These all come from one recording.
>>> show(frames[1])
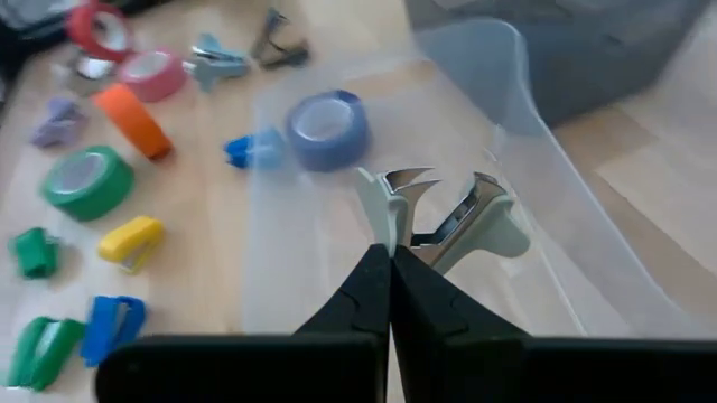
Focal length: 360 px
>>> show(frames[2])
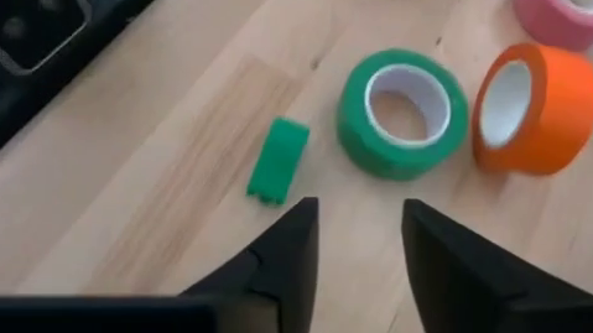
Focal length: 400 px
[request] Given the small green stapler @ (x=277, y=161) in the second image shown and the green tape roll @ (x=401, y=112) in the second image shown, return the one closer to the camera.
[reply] It looks like the small green stapler is nearer.
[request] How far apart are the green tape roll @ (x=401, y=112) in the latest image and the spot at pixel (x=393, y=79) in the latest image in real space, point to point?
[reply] Estimated: 2.0 centimeters.
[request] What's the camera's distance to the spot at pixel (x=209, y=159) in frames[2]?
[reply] Close to 19.6 centimeters.
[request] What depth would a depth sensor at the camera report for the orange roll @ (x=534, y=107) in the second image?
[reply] That's 15.8 centimeters.
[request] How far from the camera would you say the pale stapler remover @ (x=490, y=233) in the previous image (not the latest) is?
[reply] Approximately 13.0 centimeters.
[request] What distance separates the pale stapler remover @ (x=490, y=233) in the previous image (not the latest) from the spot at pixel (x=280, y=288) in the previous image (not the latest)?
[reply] About 13.2 centimeters.
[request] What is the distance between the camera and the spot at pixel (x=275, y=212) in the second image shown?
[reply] I'd estimate 19.0 centimeters.
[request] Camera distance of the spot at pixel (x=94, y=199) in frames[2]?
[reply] The spot at pixel (x=94, y=199) in frames[2] sits about 18.6 centimeters away.
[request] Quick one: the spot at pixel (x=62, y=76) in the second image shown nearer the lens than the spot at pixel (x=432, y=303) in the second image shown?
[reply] no
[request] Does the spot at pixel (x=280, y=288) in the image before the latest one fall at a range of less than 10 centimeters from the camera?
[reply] no
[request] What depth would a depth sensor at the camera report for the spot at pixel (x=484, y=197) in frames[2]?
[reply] The spot at pixel (x=484, y=197) in frames[2] sits about 20.0 centimeters away.
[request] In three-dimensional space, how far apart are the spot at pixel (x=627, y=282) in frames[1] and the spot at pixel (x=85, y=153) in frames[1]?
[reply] About 38.6 centimeters.
